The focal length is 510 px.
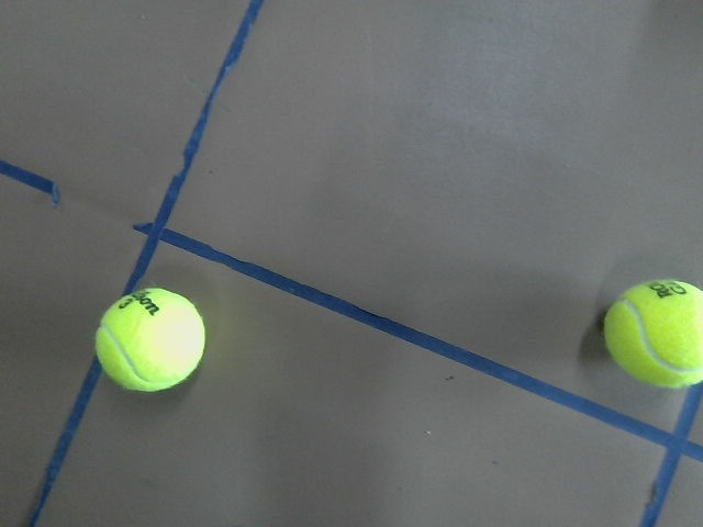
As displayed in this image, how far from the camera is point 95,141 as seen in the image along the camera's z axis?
0.398m

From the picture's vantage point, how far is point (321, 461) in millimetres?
364

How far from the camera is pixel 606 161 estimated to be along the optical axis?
370 millimetres

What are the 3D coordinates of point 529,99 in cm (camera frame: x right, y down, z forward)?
(13.2, -12.1, 37.8)

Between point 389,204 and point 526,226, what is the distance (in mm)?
101

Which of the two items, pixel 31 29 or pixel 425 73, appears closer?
pixel 425 73

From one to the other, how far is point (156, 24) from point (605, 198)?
370 millimetres

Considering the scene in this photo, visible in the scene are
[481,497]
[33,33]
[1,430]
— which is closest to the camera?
[481,497]

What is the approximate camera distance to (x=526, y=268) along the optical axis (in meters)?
0.367

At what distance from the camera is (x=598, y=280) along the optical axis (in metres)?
0.364

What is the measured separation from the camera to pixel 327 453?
0.364m

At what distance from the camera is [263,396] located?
0.371 m

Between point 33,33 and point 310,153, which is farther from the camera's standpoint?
point 33,33

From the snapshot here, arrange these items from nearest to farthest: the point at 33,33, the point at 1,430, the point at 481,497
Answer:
the point at 481,497 → the point at 1,430 → the point at 33,33

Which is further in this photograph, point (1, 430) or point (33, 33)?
point (33, 33)

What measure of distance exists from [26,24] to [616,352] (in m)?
0.509

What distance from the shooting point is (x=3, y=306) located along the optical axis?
390mm

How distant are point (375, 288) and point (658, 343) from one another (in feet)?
0.598

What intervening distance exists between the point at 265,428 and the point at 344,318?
0.098 meters

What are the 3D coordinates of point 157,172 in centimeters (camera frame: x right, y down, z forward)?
(-15.1, -6.9, 39.2)

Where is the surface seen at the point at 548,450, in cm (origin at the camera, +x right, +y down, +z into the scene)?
(13.7, 13.2, 35.5)

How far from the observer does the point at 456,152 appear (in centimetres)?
37.8

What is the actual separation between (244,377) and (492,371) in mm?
180
